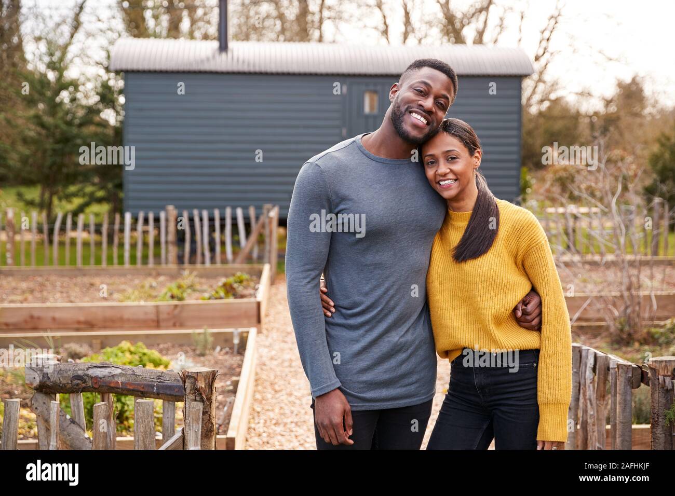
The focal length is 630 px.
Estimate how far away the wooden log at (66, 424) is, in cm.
302.1
